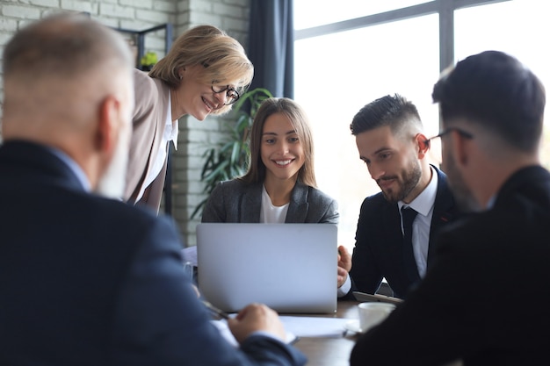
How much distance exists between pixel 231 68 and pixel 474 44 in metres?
1.83

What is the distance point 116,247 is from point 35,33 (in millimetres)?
382

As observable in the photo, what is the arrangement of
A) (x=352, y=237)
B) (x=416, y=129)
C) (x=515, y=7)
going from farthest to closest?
(x=352, y=237), (x=515, y=7), (x=416, y=129)

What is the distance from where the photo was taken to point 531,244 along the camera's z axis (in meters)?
0.99

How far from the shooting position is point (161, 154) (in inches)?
107

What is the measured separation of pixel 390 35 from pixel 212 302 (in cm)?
283

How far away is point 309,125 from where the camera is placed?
2.94 metres

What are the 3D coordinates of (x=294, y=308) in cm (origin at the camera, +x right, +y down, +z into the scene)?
(6, 38, 194)

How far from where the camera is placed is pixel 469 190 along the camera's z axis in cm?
119

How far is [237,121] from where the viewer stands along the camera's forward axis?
494cm

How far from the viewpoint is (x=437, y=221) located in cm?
223

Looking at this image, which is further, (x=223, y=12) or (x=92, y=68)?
(x=223, y=12)

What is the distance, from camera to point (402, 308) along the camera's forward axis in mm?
1092

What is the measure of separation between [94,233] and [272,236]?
1.03 meters

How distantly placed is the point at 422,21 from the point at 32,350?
365 centimetres

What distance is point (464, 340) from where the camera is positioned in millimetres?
1023

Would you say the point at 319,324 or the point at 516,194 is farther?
the point at 319,324

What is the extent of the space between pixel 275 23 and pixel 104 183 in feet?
12.7

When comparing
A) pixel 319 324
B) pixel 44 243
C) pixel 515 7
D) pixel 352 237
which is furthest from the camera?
pixel 352 237

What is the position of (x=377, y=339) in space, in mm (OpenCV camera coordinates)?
(177, 270, 1118)

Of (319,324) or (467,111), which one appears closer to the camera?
(467,111)

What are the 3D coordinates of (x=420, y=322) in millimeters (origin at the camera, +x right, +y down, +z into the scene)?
(236, 227, 1054)

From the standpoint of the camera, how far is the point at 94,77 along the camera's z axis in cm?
102
